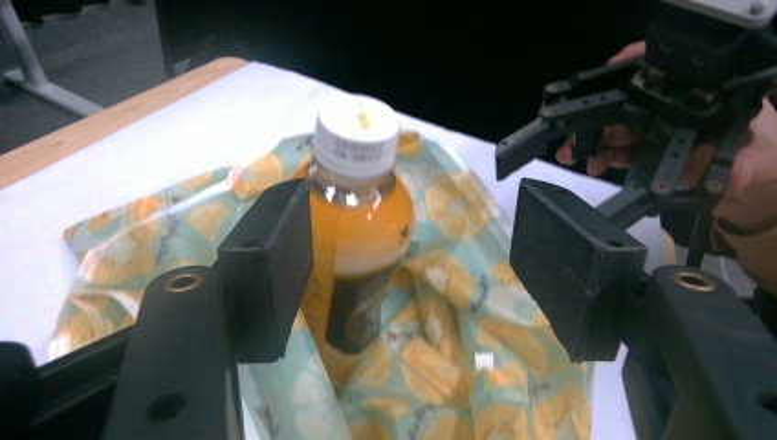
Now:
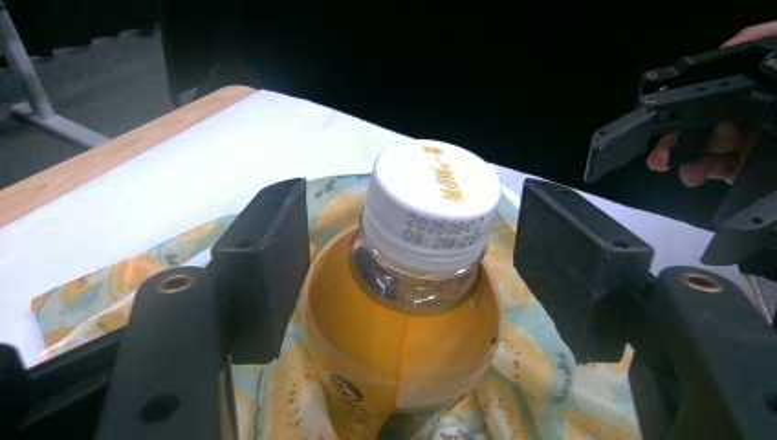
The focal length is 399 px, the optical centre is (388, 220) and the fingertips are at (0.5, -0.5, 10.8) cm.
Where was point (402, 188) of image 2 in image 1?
[334, 123]
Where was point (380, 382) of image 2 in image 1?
[324, 254]
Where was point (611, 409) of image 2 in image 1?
[512, 318]
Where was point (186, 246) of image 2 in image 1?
[188, 191]
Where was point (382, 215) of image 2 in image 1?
[323, 141]
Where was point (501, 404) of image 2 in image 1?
[437, 315]
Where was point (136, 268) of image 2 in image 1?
[148, 206]
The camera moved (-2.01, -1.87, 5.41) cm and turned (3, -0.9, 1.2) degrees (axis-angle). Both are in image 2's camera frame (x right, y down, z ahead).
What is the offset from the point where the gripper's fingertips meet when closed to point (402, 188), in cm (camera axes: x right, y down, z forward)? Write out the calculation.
Match in image 1: (334, 123)
Lens distortion: small
Corrected for the turn = (334, 123) rotated by (-3, 0.9, -1.2) degrees = (339, 146)
Shift in x = 339 − 402 = -63 px
Pixels from centre = 339 − 388 = -49 px
Depth = (focal length × move right − pixels from centre × move ahead) ÷ shift = (399 × (-2.01) − (-49) × 5.41) ÷ (-63) = (-801.99 − (-265.09)) ÷ (-63) = -536.9 ÷ (-63) = 8.5 cm
Right of the camera = (x − centre x) × depth ÷ focal length = (402 − 388) × 8.5 ÷ 399 = 0.3 cm
Down from the camera = (y − centre y) × depth ÷ focal length = (188 − 220) × 8.5 ÷ 399 = -0.7 cm
From the fingertips = (right, down, depth) − fingertips = (0.3, -0.7, 8.5) − (0.5, -0.5, 10.8) = (-0.2, -0.2, -2.3) cm
Between the fingers? yes
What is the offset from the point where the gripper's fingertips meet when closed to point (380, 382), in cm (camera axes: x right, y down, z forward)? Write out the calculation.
Match in image 1: (324, 254)
Lens distortion: small
Corrected for the turn = (324, 254) rotated by (-3, 0.9, -1.2) degrees = (331, 276)
Shift in y = 276 − 382 = -106 px
Pixels from centre = 276 − 220 = 56 px
Depth = (focal length × move down − pixels from centre × move ahead) ÷ shift = (399 × (-1.87) − 56 × 5.41) ÷ (-106) = (-746.13 − 302.96) ÷ (-106) = -1049.09 ÷ (-106) = 9.9 cm
Right of the camera = (x − centre x) × depth ÷ focal length = (380 − 388) × 9.9 ÷ 399 = -0.2 cm
Down from the camera = (y − centre y) × depth ÷ focal length = (382 − 220) × 9.9 ÷ 399 = 4.0 cm
From the fingertips = (right, down, depth) − fingertips = (-0.2, 4.0, 9.9) − (0.5, -0.5, 10.8) = (-0.7, 4.5, -0.9) cm
Between the fingers? no
